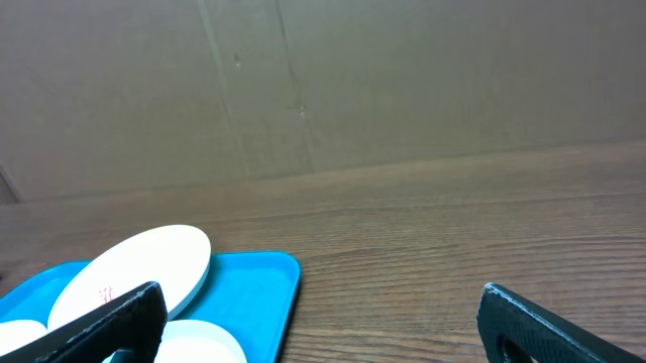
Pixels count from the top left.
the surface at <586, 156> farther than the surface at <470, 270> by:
152 millimetres
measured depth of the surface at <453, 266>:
348 millimetres
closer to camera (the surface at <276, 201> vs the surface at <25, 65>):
the surface at <276, 201>
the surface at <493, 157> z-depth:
552 millimetres
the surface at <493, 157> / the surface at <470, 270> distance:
286 millimetres
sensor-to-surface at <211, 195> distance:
656 millimetres
